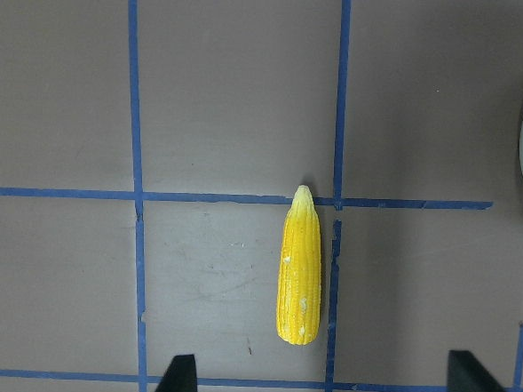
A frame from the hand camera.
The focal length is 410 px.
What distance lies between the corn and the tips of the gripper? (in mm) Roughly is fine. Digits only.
292
